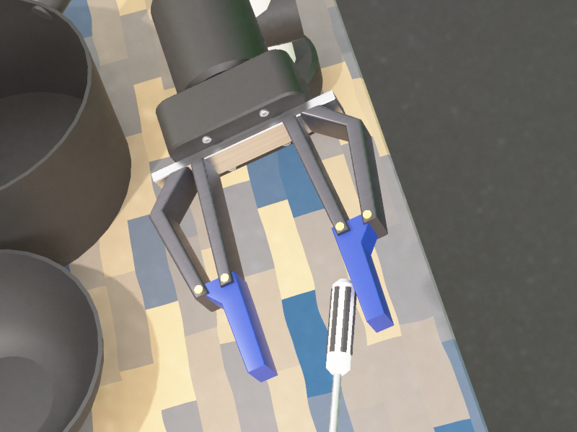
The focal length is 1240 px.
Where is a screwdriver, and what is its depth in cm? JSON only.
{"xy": [340, 340], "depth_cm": 60.7}
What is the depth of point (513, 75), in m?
1.796
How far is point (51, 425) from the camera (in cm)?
86.4
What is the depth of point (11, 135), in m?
1.024
